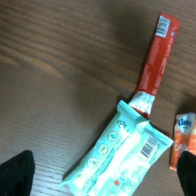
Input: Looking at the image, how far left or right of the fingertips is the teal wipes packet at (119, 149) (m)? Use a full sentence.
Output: Compared with the fingertips, the teal wipes packet at (119, 149) sits off to the side by 0.018 m to the right.
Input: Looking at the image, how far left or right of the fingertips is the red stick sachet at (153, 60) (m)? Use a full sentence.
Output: Compared with the fingertips, the red stick sachet at (153, 60) sits off to the side by 0.067 m to the right.
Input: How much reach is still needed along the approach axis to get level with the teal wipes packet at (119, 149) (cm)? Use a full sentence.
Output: The approach-axis offset between the TCP and the teal wipes packet at (119, 149) is 9.0 cm.
